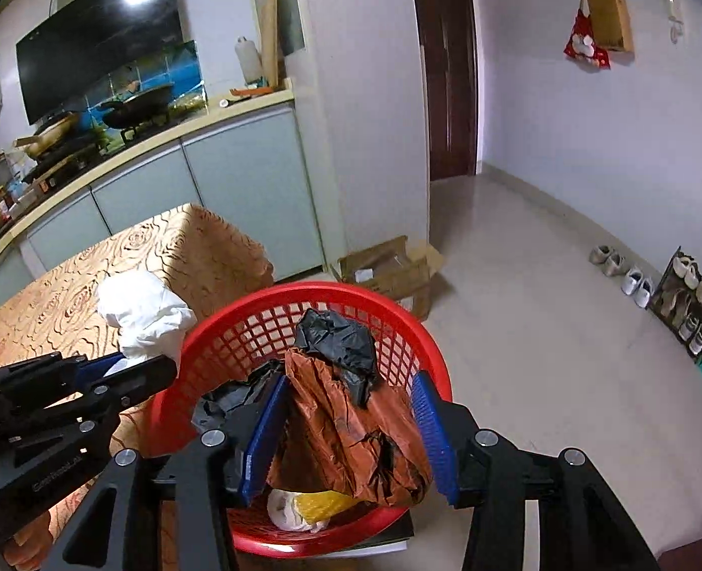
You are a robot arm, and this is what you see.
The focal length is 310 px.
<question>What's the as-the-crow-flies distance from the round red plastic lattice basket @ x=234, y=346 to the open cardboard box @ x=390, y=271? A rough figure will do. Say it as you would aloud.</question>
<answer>seventy-eight centimetres</answer>
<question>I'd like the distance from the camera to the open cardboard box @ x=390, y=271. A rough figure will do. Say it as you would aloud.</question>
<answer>one hundred centimetres</answer>
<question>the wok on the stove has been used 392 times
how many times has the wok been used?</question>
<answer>the wok has been used 392 times.</answer>
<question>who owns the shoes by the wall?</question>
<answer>i can't tell who owns them from a photo.</answer>
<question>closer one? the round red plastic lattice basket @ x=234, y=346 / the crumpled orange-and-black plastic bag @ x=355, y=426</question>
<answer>the crumpled orange-and-black plastic bag</answer>
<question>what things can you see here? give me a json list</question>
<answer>["basket", "plastic bags", "cardboard box", "patterned tablecloth", "wok", "cabinets", "shoes", "shoe rack", "door", "robot grippers"]</answer>
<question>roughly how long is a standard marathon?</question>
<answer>a marathon is about 42.2 kilometres long.</answer>
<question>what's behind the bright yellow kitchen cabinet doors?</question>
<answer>the cabinet doors are pale blue-grey, not yellow, and they're closed.</answer>
